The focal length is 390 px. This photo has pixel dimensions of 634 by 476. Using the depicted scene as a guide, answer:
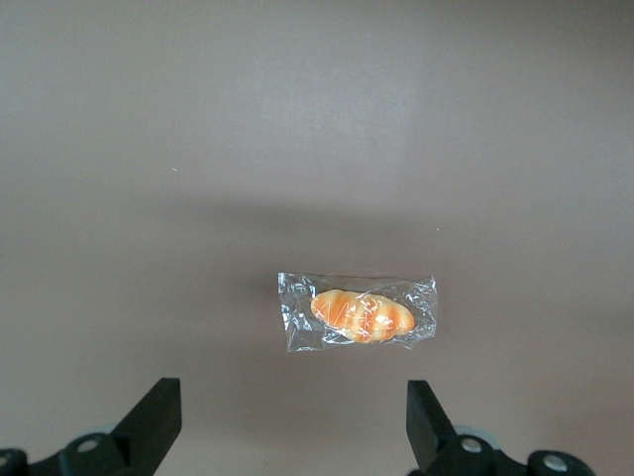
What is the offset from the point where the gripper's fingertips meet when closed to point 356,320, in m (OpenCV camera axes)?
(0.056, 0.042, 0.305)

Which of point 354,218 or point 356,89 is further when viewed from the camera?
point 354,218

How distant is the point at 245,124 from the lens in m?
0.45

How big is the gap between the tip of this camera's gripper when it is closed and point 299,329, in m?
0.34

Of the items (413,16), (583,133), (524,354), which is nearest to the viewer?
(413,16)

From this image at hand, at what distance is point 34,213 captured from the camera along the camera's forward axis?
0.47 metres

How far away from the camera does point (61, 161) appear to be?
45.6cm

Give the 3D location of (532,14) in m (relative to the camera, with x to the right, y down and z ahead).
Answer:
(0.236, -0.254, 0.424)

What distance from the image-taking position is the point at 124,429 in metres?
0.11

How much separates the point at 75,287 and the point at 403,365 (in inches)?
17.44

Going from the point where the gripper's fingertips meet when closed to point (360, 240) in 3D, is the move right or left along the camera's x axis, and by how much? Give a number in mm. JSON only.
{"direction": "right", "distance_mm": 63}

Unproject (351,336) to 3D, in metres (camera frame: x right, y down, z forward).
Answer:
(0.039, 0.116, 0.479)

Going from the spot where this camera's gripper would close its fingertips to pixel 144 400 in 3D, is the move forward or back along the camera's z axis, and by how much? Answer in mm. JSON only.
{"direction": "back", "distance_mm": 37}

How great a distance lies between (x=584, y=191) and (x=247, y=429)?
0.55 meters

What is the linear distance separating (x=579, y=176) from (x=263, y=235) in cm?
39.4

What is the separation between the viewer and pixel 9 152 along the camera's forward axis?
45.3 centimetres

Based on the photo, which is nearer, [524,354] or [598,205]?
[598,205]

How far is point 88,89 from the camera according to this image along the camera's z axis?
438 millimetres

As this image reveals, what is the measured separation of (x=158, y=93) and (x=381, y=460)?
573 millimetres

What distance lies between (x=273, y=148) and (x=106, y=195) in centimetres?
21.3

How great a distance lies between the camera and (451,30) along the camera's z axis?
42.7 cm

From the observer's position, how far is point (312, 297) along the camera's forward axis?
484 millimetres

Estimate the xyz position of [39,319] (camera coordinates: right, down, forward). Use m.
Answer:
(-0.369, 0.100, 0.501)

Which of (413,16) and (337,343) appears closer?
(413,16)

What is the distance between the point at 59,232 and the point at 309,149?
32.7 cm

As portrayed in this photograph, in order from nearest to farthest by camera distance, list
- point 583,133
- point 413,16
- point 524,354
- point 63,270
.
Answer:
1. point 413,16
2. point 583,133
3. point 63,270
4. point 524,354

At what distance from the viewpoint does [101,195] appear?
0.47m
